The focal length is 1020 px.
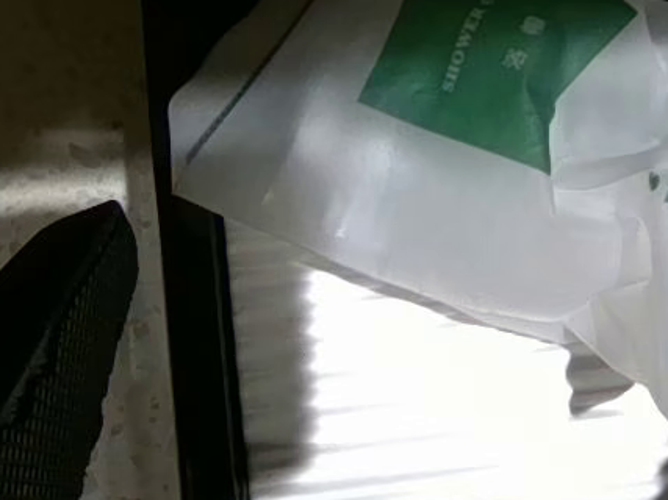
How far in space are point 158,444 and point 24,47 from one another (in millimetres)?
89

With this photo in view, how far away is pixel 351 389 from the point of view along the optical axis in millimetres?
194

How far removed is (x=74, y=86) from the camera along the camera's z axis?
8.70 inches

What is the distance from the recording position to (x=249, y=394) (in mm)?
197

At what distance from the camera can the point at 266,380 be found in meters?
0.197

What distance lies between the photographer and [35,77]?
221 mm

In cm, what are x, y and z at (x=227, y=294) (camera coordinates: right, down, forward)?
(-2.0, 0.9, 20.2)

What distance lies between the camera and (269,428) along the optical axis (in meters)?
0.194

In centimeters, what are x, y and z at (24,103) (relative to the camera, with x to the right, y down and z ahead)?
(-6.4, -3.0, 22.0)

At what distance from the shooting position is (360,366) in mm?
195

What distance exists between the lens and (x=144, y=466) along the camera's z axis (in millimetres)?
203

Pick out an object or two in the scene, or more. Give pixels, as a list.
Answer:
- green label (504, 124)
